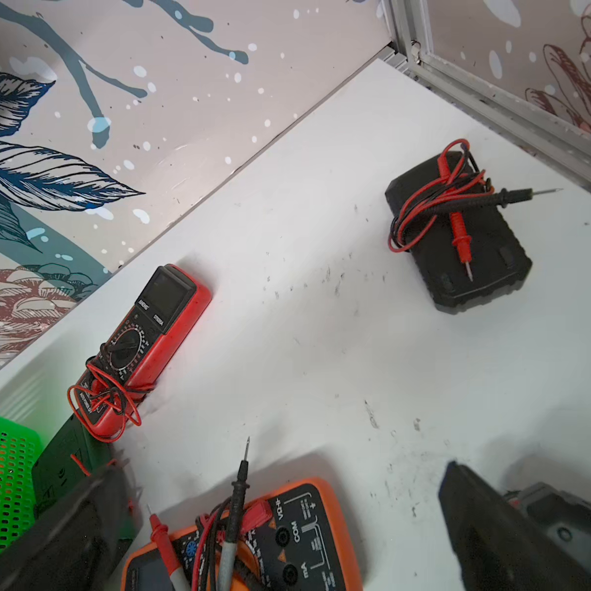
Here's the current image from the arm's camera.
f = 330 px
Q: Which of the red multimeter at column 115, row 384 or the orange multimeter at column 299, row 548 would a right-to-left scan of the image pass over second?
A: the red multimeter
Q: Stitching this image onto the left end of a panorama, would the black case at column 499, row 257 sit nearer the stitch line than the far edge?
A: yes
Q: Would the red multimeter at column 115, row 384 need a longer hook than the orange multimeter at column 299, row 548 to pull it in to the camera?
A: yes
Q: In this photo, which way should my eyes move to go from the red multimeter at column 115, row 384 to the orange multimeter at column 299, row 548, left or right?
A: right
Q: Using a camera frame where z increases straight out from the lens, is the z value of the orange multimeter at column 299, row 548 larger than that of the red multimeter at column 115, row 384?
A: no
